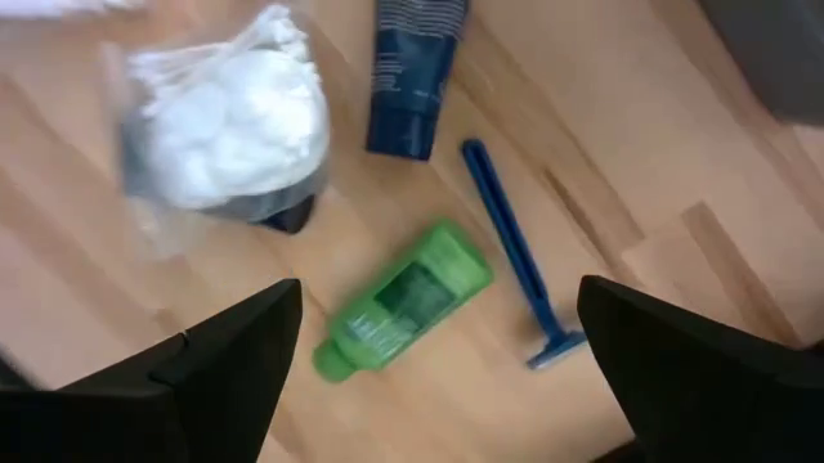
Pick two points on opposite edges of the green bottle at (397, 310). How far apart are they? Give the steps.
Real span ≈ 3.4 cm
Edges: (375, 282), (419, 337)
Span in the image = √((419 - 375)² + (337 - 282)²) = 70 px
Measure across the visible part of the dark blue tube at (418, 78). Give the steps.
Real span ≈ 3.0 cm
Edges: (372, 75), (446, 80)
Span in the image = √((446 - 372)² + (80 - 75)²) = 74 px
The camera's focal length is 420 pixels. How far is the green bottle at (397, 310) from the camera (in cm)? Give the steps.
Depth = focal length · real span / span in the image = 420 · 3.4 / 70 = 20.4 cm
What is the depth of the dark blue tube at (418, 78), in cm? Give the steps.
Depth = focal length · real span / span in the image = 420 · 3.0 / 74 = 17.0 cm
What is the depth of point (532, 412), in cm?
23.1
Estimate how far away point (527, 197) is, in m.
0.199
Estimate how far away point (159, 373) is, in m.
0.061
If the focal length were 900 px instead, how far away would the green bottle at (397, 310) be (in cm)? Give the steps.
Depth = focal length · real span / span in the image = 900 · 3.4 / 70 = 43.7 cm
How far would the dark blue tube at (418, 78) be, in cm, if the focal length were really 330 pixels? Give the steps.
Depth = focal length · real span / span in the image = 330 · 3.0 / 74 = 13.4 cm
